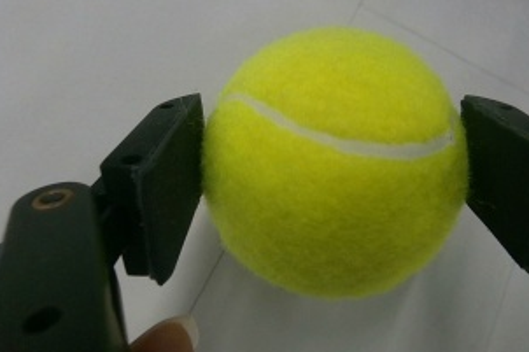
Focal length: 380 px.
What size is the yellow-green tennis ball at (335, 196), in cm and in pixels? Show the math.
Physical span ~ 5.9 cm
Edge pixels: (335, 28), (335, 296)
Apparent span = 296 - 28 = 268 px
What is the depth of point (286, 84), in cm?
7.5
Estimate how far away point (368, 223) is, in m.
0.07
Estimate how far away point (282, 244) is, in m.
0.08
